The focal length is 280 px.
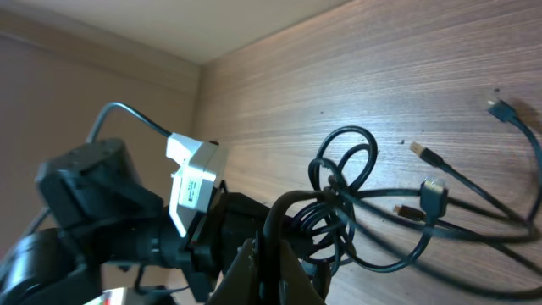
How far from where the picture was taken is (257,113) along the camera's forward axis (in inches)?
25.81

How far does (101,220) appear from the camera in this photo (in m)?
0.238

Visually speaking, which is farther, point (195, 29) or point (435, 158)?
point (195, 29)

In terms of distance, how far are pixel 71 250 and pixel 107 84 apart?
72.0cm

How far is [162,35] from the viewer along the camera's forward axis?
77.2cm

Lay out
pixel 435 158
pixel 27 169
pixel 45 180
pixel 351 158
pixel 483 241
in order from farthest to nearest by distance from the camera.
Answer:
pixel 27 169
pixel 351 158
pixel 435 158
pixel 483 241
pixel 45 180

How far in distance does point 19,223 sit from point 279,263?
954 mm

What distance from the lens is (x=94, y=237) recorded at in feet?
0.811

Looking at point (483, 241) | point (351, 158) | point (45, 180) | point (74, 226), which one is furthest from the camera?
point (351, 158)

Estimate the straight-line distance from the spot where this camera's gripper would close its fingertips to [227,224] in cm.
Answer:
13.9

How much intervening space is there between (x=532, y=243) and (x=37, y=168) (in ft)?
3.305

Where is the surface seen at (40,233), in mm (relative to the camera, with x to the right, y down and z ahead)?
(-214, 76, 255)

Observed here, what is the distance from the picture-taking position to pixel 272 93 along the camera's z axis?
2.026 feet

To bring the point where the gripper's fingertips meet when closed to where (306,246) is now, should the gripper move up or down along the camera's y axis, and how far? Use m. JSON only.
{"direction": "down", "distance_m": 0.046}

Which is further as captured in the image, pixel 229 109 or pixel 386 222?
pixel 229 109

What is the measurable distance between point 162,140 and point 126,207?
713 millimetres

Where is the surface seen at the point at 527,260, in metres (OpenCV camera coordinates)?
(0.248, 0.104, 0.261)

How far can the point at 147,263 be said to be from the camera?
0.804 feet

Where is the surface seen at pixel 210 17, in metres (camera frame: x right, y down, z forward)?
(-0.133, -0.310, 0.629)

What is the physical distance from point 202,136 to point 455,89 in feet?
2.311

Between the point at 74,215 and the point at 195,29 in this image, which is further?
the point at 195,29

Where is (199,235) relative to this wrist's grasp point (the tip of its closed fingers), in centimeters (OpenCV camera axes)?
(-5.4, 3.1, 12.2)

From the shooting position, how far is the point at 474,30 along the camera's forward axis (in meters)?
0.321

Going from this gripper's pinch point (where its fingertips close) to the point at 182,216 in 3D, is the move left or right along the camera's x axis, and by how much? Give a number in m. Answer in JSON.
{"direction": "left", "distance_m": 0.068}

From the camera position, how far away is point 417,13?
0.378m

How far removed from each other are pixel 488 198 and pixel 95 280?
0.395 m

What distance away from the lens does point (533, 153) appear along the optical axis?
26.8 cm
